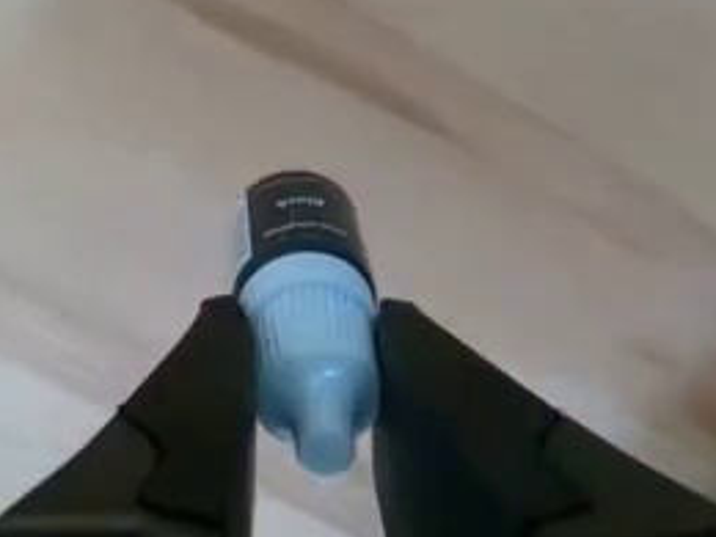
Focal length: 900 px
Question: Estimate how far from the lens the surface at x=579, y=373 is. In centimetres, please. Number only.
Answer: 22

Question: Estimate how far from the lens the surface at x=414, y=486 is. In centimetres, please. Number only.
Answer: 9

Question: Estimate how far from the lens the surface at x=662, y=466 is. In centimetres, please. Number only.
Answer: 23

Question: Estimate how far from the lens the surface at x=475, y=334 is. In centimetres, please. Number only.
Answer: 21

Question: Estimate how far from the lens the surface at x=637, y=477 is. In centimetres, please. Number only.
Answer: 7

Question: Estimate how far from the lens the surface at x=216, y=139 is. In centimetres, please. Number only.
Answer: 18

